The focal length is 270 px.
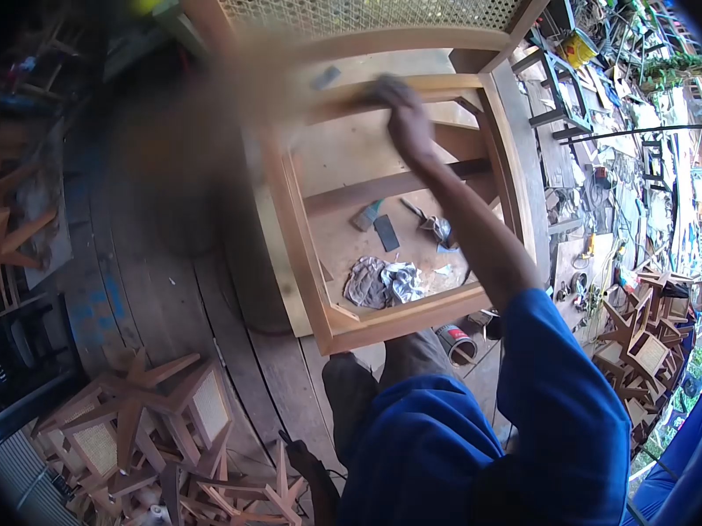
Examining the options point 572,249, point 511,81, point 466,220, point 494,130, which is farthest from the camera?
point 572,249

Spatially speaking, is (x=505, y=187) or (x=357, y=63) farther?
(x=357, y=63)

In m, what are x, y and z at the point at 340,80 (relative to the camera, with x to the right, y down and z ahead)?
(-0.041, -0.670, 0.825)

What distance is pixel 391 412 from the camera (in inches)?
18.23

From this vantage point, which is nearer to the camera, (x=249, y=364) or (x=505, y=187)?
(x=505, y=187)

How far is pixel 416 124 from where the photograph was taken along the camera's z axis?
0.371 m

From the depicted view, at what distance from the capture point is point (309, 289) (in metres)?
0.465

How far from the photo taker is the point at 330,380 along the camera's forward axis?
85.0 cm

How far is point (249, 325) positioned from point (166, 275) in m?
0.591

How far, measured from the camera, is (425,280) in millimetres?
953

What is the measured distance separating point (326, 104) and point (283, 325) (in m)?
1.194

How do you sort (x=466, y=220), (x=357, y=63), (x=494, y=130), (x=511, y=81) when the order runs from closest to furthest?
1. (x=466, y=220)
2. (x=494, y=130)
3. (x=357, y=63)
4. (x=511, y=81)

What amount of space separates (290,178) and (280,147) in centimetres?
5.7

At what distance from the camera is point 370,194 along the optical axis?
530 millimetres

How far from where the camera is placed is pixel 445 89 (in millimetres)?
426

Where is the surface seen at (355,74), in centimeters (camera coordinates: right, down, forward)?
(1.7, -71.2, 83.4)

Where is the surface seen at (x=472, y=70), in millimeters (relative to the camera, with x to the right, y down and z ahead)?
(248, -399, 405)

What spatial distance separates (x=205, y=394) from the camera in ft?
3.932

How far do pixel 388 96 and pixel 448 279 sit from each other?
0.732 m

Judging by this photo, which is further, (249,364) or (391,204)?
(249,364)

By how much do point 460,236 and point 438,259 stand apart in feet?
1.999

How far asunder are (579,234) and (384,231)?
1819mm

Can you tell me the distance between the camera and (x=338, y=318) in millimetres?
488
